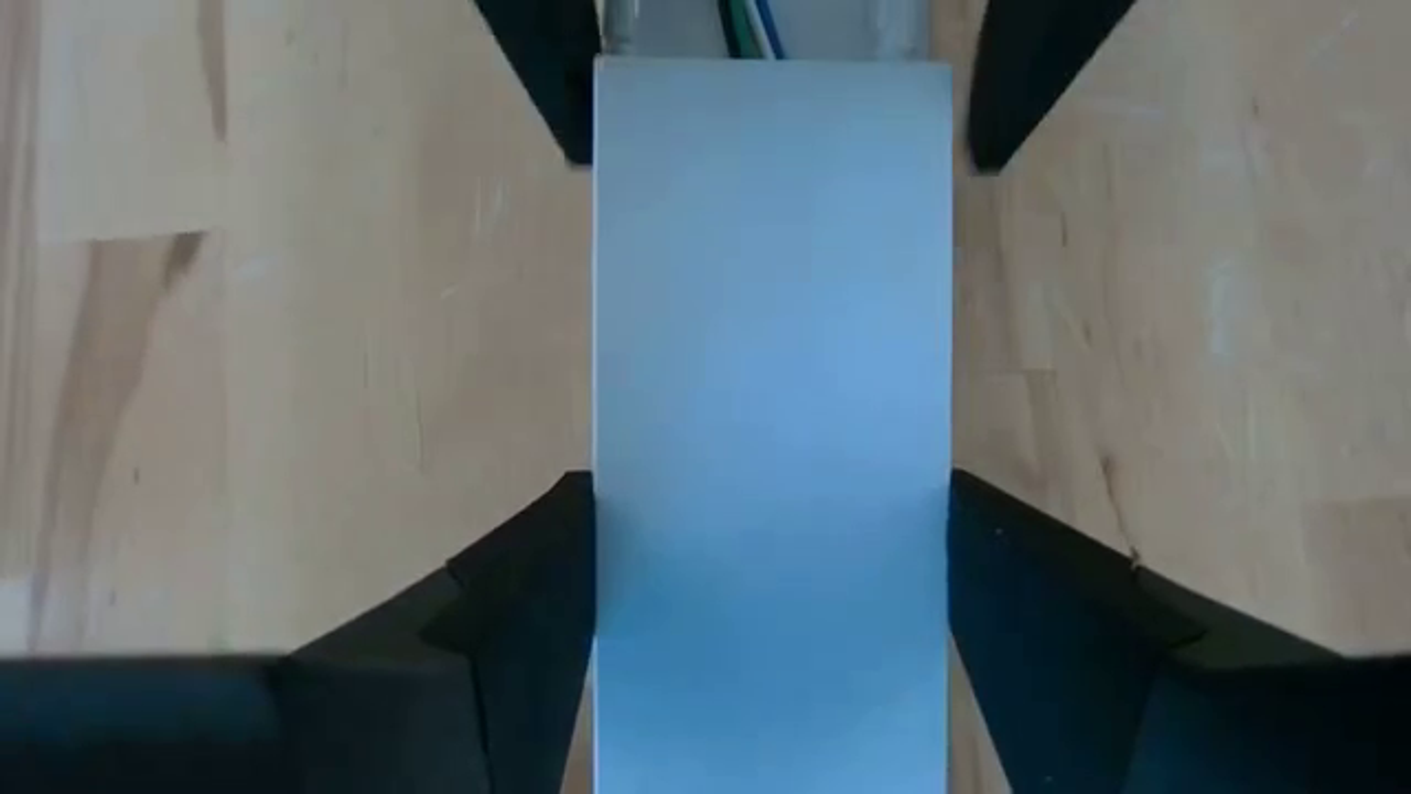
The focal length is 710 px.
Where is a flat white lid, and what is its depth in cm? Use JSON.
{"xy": [770, 378], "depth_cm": 9.4}
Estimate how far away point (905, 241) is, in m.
0.094
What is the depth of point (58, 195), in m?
0.149
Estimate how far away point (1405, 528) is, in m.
0.133
